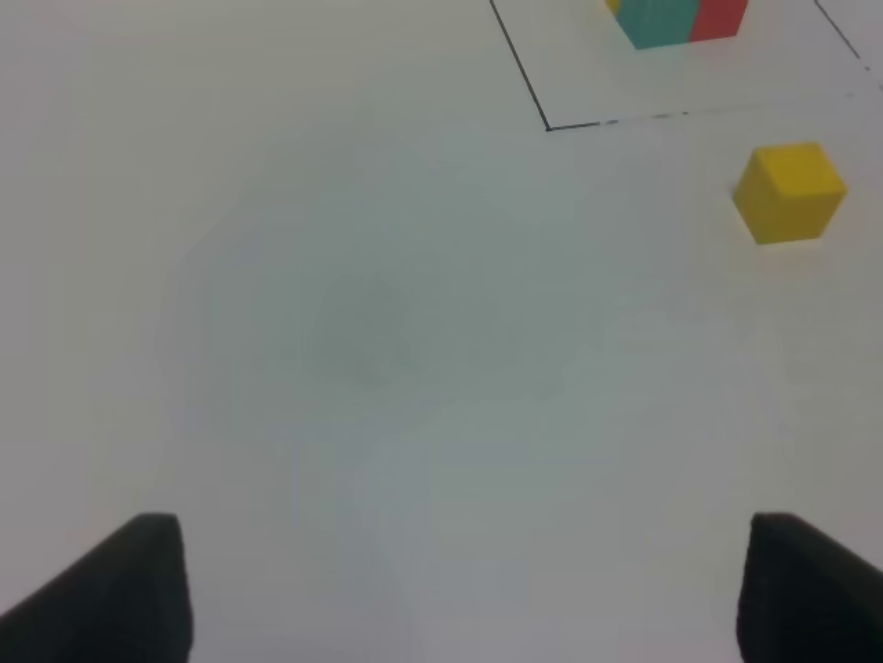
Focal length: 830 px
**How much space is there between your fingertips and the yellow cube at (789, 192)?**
15.6 inches

